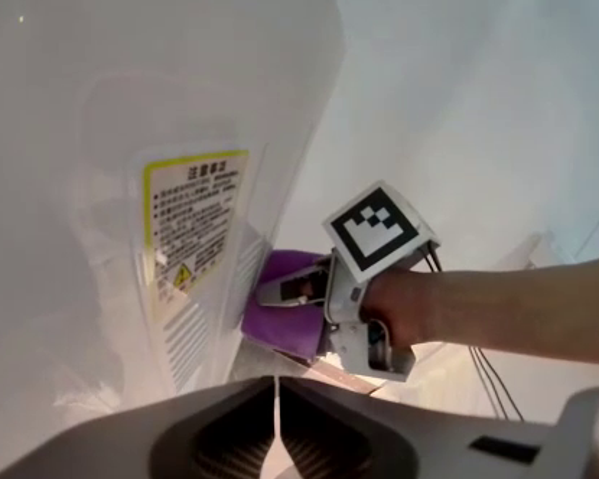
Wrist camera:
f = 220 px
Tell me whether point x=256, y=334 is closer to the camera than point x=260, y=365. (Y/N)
Y
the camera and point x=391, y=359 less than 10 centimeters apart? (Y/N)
N
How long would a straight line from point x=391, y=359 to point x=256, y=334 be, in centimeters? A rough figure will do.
roughly 16 centimeters
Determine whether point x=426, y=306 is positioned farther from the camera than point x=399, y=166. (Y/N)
N
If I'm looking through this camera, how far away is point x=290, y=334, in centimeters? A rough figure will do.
roughly 23 centimeters
